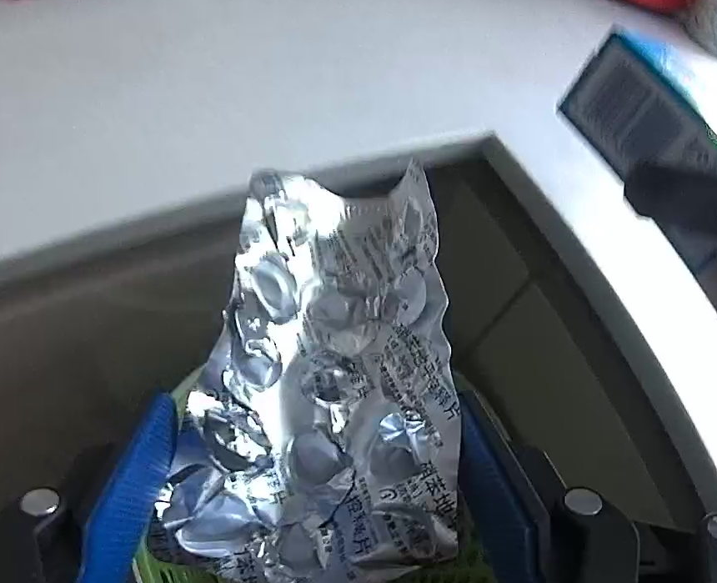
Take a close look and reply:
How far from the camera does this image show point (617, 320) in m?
0.235

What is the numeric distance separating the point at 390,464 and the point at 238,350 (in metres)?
0.043

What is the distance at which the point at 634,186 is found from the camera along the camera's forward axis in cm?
13.6

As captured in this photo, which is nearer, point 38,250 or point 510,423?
point 38,250

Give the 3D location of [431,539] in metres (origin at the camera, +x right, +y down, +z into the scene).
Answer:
(0.016, 0.051, 0.096)

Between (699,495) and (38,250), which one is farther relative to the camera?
(699,495)

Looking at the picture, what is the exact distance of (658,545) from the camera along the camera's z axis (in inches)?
2.72

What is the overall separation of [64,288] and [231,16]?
0.668ft

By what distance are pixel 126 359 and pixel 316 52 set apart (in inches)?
9.01

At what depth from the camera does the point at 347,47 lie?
0.967ft

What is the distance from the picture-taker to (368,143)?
0.249 metres

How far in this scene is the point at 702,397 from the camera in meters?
0.213

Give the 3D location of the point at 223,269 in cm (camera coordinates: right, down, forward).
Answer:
(-7.6, -1.2, 28.0)

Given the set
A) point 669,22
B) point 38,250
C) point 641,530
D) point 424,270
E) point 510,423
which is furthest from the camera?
point 669,22

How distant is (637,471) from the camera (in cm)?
24.8

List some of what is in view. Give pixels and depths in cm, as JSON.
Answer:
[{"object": "crumpled foil blister sheet", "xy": [333, 404], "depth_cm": 11.4}, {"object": "bench", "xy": [237, 70], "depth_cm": 26.2}]

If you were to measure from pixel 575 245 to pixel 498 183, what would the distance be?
0.245 ft

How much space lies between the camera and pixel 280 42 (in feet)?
0.936
